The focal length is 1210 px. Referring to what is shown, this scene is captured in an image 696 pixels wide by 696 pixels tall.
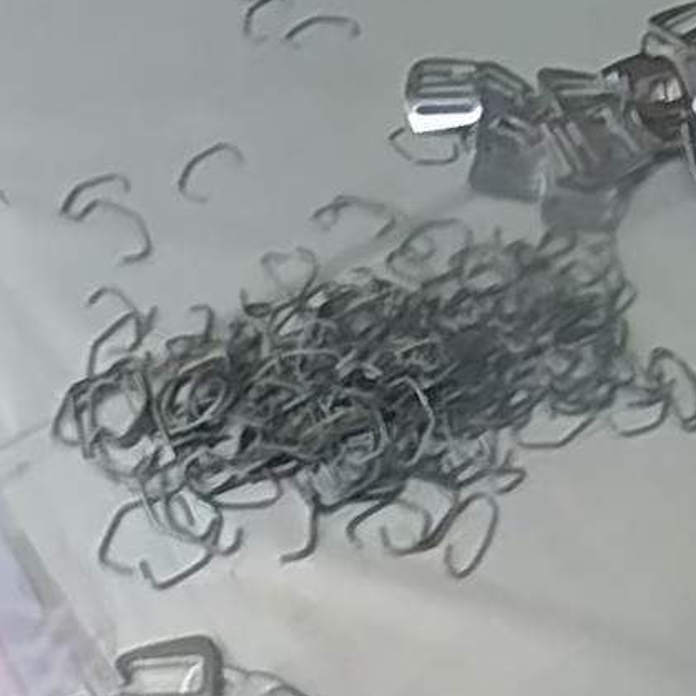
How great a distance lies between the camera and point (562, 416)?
1.587ft

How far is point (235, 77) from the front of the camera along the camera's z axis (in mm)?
562

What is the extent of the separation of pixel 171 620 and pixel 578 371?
18.8 centimetres

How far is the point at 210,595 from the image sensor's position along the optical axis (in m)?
0.43

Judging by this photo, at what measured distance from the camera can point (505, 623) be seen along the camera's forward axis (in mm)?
438

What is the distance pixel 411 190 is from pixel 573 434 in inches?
5.09

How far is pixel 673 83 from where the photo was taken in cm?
55.7

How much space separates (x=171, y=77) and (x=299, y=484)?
0.701 feet

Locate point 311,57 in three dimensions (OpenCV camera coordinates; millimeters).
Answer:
(-17, -139, 571)

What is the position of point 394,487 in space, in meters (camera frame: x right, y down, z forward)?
(0.017, 0.052, 0.461)

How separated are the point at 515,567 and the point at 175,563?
0.406 ft

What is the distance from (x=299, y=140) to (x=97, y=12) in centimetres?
12.4

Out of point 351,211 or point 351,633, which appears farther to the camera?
point 351,211

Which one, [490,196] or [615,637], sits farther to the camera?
[490,196]

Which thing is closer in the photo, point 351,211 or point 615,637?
point 615,637

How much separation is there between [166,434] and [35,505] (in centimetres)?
5.5

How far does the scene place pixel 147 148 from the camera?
532mm

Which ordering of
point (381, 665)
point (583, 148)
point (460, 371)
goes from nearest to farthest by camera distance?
point (381, 665)
point (460, 371)
point (583, 148)

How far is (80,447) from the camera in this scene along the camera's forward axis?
1.498 ft

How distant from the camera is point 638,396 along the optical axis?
19.32 inches

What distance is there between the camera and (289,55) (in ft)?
1.88

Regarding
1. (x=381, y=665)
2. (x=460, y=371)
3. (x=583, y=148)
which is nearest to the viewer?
(x=381, y=665)

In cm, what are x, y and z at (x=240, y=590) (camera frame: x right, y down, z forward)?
(-3.9, 8.6, 43.5)
